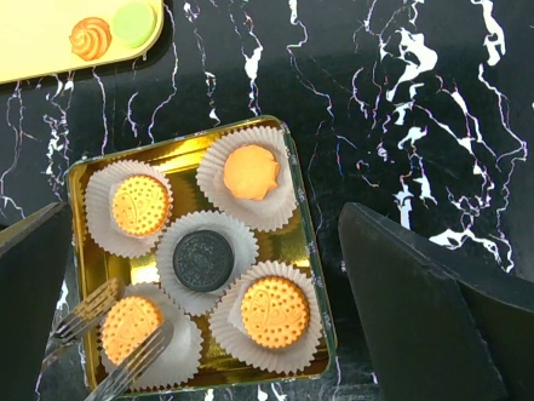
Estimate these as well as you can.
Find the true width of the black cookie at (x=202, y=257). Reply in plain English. The estimated width of the black cookie at (x=202, y=257) is 1.8 inches.
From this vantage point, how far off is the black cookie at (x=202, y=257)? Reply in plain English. The black cookie at (x=202, y=257) sits 13.9 inches from the camera.
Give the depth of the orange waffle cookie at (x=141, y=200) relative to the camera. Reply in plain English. Along the camera's viewing axis, the orange waffle cookie at (x=141, y=200) is 14.9 inches out.
